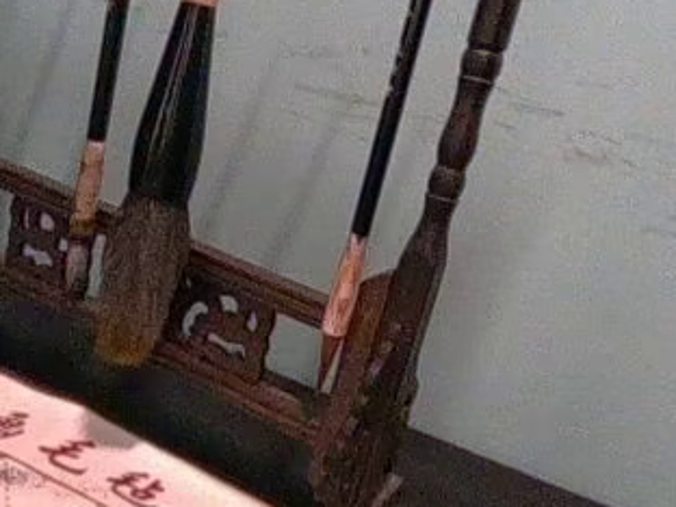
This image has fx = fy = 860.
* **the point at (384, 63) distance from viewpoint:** 42.6 cm
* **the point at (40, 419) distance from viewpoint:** 38.3 cm
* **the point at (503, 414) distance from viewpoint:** 43.9 cm
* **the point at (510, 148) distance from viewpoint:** 41.4 cm
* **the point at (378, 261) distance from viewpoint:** 44.5 cm
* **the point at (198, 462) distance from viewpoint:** 38.0 cm
